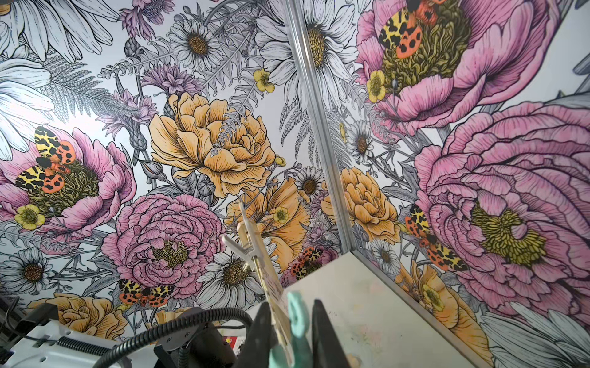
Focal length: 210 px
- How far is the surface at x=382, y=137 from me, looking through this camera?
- Its depth is about 48.4cm.
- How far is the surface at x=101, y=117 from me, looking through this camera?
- Its depth is about 50.8cm.
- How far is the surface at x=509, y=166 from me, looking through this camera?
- Its depth is about 28.8cm.
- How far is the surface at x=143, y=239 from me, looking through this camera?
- Its depth is about 60.7cm.
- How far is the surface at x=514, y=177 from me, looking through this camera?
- Its depth is about 28.7cm.
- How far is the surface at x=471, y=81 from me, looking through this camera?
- Its depth is about 28.9cm.
